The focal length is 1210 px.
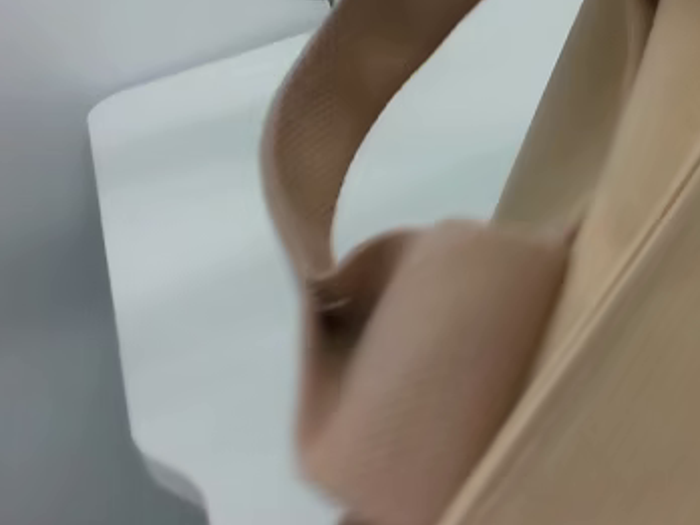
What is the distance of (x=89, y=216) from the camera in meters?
0.897

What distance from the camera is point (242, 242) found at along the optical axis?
0.662m

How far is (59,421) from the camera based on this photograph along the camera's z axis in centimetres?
99.9

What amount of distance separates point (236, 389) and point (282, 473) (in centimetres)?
6.4

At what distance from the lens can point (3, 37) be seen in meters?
0.808

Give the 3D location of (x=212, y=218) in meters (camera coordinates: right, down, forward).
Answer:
(-0.076, -0.025, 0.689)

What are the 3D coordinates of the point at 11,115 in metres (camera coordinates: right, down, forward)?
(-0.224, -0.099, 0.841)

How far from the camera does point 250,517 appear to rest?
0.496m

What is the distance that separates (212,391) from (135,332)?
7.3cm

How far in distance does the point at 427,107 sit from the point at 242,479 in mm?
299

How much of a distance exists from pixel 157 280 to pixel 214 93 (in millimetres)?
206

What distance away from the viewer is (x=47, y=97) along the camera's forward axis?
2.754 ft

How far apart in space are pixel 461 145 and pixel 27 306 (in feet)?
1.291

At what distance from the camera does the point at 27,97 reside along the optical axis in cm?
83.6

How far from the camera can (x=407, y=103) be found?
74.4 cm

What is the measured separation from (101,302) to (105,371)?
65mm

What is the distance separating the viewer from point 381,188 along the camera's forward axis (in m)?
0.671

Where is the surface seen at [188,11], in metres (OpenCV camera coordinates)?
(-0.108, -0.169, 0.829)
